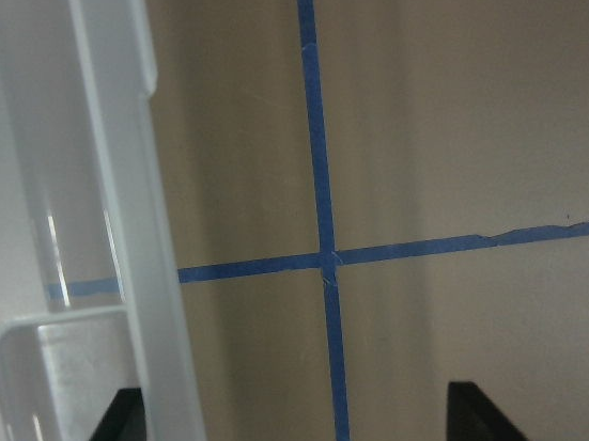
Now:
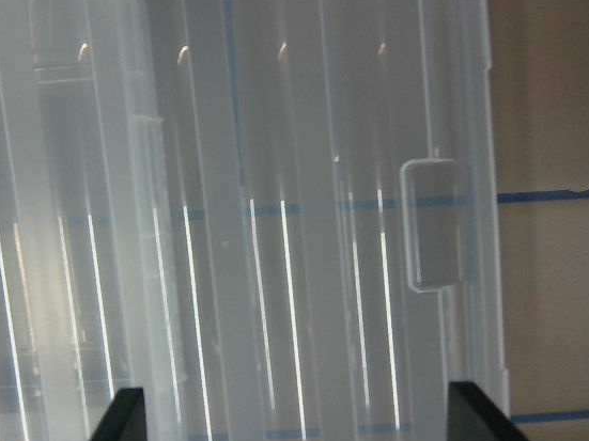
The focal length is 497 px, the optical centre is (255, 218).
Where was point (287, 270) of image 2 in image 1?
[51, 382]
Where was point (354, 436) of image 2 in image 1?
out of view
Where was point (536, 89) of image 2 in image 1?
[418, 81]
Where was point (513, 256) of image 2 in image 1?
[398, 338]
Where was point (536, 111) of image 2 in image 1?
[420, 117]
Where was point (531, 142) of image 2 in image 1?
[416, 165]
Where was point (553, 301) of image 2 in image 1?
hidden
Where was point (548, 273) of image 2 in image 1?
[452, 359]
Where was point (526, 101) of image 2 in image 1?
[404, 102]
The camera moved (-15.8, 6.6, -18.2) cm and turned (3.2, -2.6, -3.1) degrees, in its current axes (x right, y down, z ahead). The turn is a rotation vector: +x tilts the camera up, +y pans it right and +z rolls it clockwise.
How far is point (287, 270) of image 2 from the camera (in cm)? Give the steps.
In image 1: (51, 382)
Lens distortion: small
Corrected for the turn = (51, 382) rotated by (-3.2, 2.6, 3.1) degrees = (64, 399)
Parallax in x = 64 - 287 = -223 px
Pixels from centre = 64 - 255 = -191 px
Depth = (focal length * move right - pixels from centre * move ahead) / parallax = (497 * (-15.8) - (-191) * (-18.2)) / (-223) = (-7852.6 - 3476.2) / (-223) = -11328.8 / (-223) = 50.8 cm
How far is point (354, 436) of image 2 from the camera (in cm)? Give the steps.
In image 1: out of view, so can't triangulate
Depth by eye ≈ 53.1 cm
